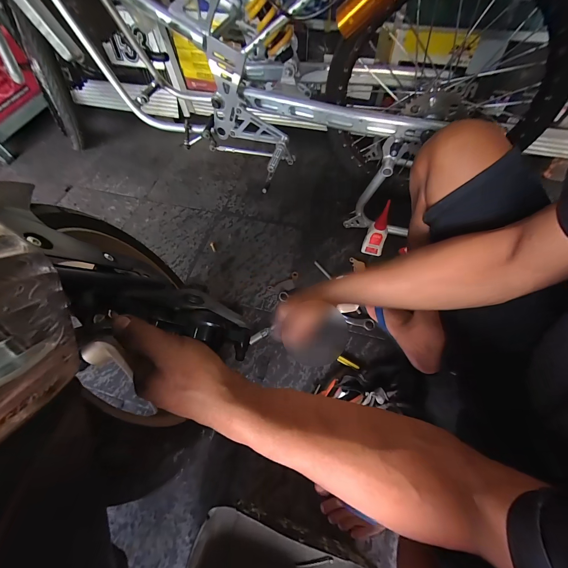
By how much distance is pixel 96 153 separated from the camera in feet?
3.544

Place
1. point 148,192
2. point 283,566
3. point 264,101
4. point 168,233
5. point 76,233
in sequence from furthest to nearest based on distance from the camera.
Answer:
point 148,192
point 168,233
point 264,101
point 283,566
point 76,233

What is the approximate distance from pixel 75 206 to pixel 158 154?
362mm

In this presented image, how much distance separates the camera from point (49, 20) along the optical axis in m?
0.676

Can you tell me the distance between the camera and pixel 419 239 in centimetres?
43.4

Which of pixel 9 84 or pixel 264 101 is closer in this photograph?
pixel 264 101

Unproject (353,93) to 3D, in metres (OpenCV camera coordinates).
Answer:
(0.195, -0.534, 0.743)

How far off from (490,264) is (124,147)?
1.278 metres

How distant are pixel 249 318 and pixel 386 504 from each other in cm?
52.3

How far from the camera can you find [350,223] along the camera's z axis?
79.2cm

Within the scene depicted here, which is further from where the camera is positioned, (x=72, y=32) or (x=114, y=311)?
(x=72, y=32)

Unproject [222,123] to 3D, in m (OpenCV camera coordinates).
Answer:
(-0.169, -0.446, 0.733)

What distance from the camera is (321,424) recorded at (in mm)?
231

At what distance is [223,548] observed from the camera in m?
0.475

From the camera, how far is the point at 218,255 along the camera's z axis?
0.803 m

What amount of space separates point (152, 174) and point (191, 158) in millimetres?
164

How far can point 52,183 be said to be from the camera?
3.383 feet

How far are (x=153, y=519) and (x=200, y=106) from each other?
130.1 cm

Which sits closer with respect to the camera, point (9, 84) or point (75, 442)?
point (75, 442)

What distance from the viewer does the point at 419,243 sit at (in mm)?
432

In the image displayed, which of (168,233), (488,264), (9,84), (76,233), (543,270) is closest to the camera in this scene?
(543,270)

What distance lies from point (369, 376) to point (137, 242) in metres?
0.583

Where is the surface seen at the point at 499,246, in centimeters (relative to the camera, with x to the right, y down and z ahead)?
(25.3, -4.4, 31.1)
